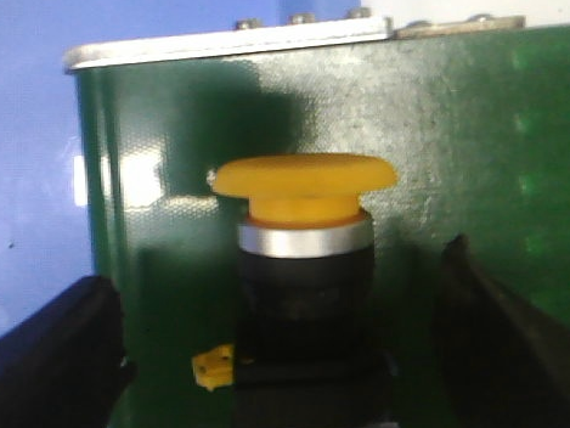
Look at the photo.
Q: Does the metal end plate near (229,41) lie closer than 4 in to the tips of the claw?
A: Yep
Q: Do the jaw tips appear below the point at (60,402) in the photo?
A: Nope
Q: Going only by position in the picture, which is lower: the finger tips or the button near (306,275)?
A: The finger tips
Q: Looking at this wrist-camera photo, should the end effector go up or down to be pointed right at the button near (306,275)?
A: up
